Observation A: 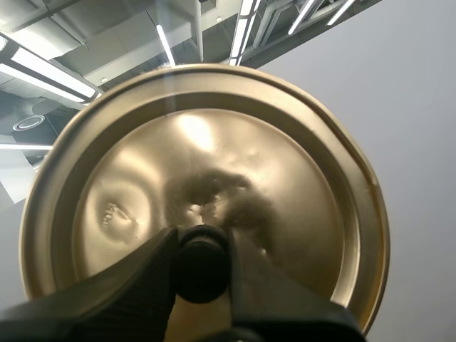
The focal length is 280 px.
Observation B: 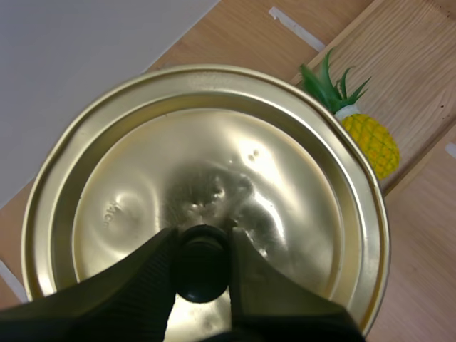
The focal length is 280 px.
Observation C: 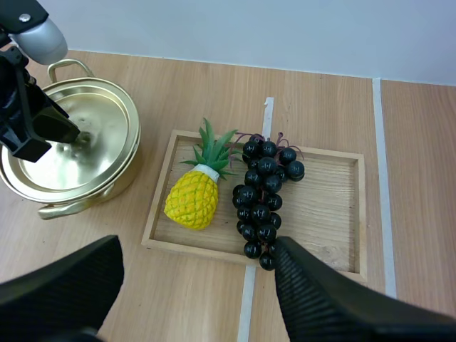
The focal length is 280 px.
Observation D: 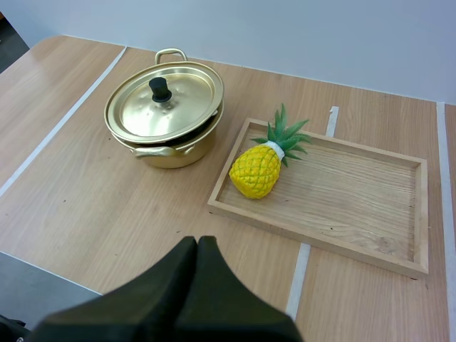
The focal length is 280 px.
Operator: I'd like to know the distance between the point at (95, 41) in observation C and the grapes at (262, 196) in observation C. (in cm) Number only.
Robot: 37.9
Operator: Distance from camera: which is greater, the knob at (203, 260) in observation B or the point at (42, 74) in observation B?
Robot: point at (42, 74) in observation B
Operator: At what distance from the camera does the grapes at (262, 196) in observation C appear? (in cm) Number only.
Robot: 32.1
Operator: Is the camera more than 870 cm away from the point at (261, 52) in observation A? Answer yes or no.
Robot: no
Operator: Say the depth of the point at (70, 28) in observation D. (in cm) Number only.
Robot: 61.1
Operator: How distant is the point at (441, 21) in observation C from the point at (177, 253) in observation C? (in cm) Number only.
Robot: 43.1
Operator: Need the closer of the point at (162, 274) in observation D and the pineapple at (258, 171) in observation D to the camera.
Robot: point at (162, 274) in observation D
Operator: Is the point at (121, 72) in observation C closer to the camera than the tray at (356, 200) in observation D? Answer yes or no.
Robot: no
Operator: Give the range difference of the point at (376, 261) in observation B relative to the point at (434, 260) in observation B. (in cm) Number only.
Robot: -15.0
